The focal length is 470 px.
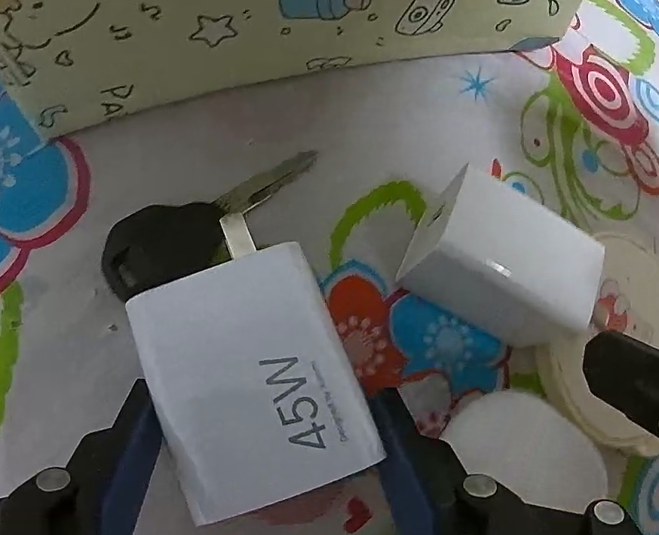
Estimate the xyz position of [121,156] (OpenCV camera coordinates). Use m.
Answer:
(-0.067, -0.037, 0.137)

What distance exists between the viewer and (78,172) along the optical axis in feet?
0.440

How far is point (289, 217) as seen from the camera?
13.9cm

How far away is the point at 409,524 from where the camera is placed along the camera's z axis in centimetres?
7.8

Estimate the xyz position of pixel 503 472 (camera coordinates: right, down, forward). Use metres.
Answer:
(0.045, 0.050, 0.101)

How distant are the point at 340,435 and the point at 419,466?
19 millimetres

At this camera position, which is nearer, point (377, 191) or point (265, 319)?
point (265, 319)

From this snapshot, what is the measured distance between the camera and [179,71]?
0.408ft

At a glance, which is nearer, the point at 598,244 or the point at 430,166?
the point at 598,244

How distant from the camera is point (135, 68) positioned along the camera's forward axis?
0.116 meters

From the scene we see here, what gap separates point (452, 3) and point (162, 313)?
4.98 inches

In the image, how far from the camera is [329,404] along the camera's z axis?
0.096 m

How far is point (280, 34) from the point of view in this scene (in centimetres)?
12.4

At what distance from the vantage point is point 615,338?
0.351 feet

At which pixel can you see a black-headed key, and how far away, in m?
[183,241], 0.127 m

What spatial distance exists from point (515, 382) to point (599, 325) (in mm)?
35
